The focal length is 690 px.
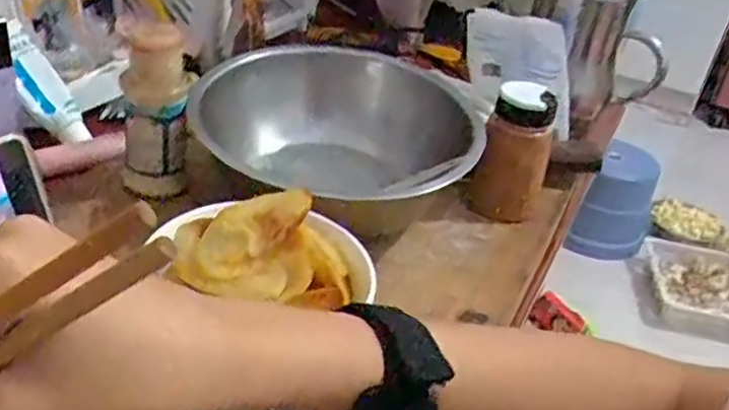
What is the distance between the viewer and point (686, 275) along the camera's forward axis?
1819mm

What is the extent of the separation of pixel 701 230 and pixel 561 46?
157.1 cm

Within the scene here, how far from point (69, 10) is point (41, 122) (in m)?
0.170

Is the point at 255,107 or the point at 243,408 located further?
the point at 255,107

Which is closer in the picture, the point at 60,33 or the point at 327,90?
the point at 327,90

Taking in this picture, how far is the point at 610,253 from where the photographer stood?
76.80 inches

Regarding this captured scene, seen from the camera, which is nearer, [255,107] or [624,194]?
[255,107]

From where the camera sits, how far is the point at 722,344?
5.802ft

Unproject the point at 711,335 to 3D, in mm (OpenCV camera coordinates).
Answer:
(852, 321, 1745)

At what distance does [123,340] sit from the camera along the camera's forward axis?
0.207 m

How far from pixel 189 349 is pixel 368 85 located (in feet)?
1.274

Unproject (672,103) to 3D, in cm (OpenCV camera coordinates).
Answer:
(106.6, -35.5, 243.4)

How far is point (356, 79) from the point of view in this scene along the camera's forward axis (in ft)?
1.907

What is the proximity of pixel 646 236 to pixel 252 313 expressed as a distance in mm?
1854

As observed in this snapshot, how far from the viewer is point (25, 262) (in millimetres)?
195

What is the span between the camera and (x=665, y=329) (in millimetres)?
1744

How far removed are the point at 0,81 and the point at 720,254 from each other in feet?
6.152

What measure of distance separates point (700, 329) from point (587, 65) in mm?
1276

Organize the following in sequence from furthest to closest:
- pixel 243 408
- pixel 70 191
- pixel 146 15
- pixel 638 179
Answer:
pixel 638 179 → pixel 146 15 → pixel 70 191 → pixel 243 408

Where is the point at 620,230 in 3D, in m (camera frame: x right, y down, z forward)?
(0.698, 0.070, 1.914)

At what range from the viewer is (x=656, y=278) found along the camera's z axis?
5.970 feet

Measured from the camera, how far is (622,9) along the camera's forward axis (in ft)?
2.487

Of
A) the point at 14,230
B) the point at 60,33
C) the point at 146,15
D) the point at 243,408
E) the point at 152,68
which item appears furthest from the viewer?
the point at 146,15
